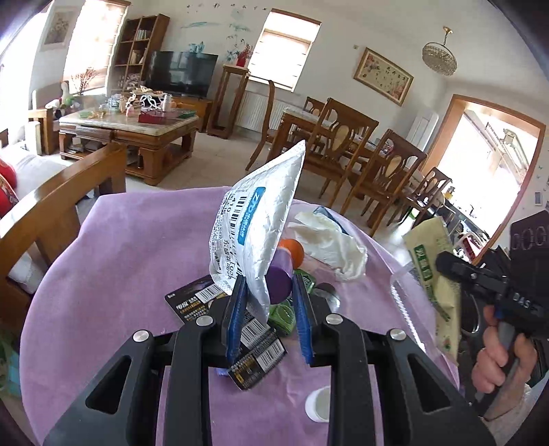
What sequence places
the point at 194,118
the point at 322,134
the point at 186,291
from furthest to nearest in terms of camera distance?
the point at 194,118, the point at 322,134, the point at 186,291

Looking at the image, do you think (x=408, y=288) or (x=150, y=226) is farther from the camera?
(x=408, y=288)

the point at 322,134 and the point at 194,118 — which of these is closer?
the point at 322,134

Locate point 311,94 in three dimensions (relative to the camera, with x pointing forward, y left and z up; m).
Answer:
(2.925, -0.675, 2.210)

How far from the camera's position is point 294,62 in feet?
8.693

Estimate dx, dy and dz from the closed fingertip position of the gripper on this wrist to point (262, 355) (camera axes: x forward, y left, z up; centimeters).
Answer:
(2.5, 0.6, -7.1)

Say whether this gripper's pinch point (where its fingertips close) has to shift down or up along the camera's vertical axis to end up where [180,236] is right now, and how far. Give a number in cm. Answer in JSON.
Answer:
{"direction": "up", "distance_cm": 2.6}

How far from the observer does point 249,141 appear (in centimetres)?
314.5

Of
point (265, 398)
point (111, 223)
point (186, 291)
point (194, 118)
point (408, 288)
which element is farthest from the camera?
point (194, 118)

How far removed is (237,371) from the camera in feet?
0.442

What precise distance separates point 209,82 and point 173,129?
1.864 metres

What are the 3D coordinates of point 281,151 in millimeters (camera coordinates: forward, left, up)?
(1931, -112, 740)

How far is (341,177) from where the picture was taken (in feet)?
5.657

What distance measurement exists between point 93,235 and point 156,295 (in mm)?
118

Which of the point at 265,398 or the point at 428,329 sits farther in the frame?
the point at 428,329

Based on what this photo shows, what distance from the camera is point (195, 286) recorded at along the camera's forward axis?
0.613 ft

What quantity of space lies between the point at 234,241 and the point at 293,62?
3.739 metres

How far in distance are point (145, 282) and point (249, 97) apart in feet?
11.420

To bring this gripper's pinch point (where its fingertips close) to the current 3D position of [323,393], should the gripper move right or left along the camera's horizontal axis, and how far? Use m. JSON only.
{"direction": "right", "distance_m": 0.047}

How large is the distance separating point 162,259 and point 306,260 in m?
0.186

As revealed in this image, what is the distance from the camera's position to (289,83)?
9.418 ft

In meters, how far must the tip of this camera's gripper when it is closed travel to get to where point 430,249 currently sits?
0.132

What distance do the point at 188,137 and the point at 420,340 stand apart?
2.297m

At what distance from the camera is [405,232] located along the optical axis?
8.774 feet

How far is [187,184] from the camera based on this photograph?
1.708 metres

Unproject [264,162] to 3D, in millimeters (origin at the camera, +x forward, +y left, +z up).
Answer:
(2483, 66, 810)

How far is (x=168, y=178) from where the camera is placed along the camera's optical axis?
5.546 feet
